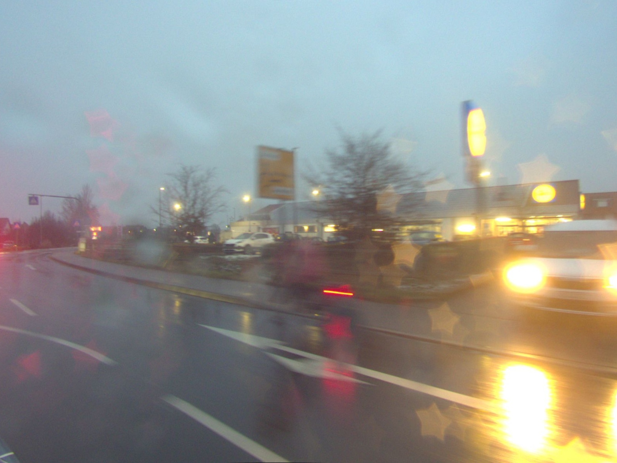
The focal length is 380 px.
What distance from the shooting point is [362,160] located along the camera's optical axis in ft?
54.1

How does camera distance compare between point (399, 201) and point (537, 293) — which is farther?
point (399, 201)

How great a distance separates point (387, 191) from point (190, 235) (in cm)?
1771

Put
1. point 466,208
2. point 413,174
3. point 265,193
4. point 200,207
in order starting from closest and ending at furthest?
point 265,193
point 413,174
point 200,207
point 466,208

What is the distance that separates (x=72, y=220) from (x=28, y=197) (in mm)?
4485

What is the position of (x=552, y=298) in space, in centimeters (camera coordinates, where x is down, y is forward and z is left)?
(103, 644, -386)

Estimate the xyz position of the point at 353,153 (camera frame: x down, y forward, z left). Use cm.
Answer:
(-308, 1585, -183)

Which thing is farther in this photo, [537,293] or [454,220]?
[454,220]

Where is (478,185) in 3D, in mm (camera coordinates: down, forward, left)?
(-1796, 15955, -6779)

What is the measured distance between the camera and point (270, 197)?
1117 cm

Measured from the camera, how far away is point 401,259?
659 inches

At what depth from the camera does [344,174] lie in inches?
700

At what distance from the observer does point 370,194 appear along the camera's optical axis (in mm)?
18419

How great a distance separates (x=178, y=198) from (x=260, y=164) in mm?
20479

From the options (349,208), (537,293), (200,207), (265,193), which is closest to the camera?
(537,293)

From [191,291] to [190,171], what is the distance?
20.8 metres

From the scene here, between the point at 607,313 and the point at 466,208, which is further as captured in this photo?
the point at 466,208

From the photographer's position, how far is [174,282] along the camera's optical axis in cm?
1293

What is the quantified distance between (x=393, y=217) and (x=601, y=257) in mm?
10507

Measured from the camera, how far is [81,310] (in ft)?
128

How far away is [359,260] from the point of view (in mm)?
17953

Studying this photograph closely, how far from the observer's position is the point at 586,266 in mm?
6196

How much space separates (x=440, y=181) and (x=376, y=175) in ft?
12.1
